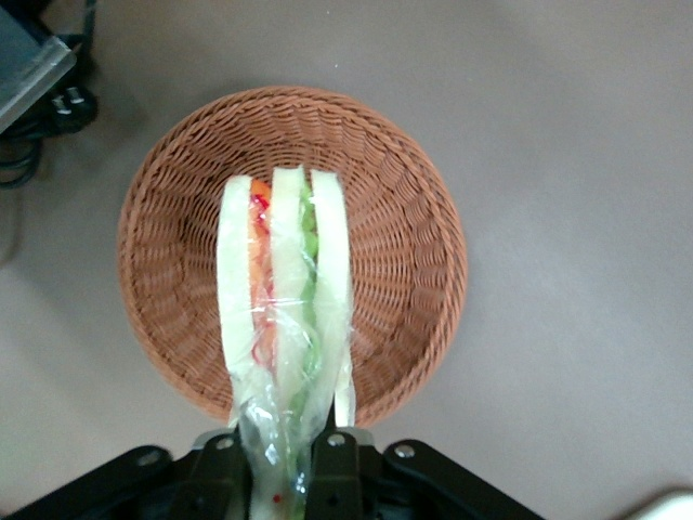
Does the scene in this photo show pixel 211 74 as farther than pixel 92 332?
No

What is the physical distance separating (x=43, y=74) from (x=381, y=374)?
357 mm

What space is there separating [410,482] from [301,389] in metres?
0.04

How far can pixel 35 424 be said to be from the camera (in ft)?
1.51

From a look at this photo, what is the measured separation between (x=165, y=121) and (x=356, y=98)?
0.592ft

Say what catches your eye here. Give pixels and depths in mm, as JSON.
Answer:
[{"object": "sandwich", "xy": [284, 294], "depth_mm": 130}, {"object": "basket", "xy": [412, 239], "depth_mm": 371}]

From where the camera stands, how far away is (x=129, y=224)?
35.2 centimetres

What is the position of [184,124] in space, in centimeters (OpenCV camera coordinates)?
(-13.1, -11.2, 33.1)

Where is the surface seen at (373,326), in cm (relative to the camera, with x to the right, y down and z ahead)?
(2.1, 5.6, 38.4)

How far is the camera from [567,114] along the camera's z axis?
0.35m

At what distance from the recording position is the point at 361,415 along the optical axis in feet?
1.16

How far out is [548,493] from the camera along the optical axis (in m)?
0.41

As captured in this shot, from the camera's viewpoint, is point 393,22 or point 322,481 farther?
point 393,22

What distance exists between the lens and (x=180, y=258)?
395mm

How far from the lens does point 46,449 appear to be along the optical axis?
0.46m

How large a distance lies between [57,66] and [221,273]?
0.30 m

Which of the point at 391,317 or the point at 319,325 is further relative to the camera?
the point at 391,317

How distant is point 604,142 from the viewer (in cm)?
35.2
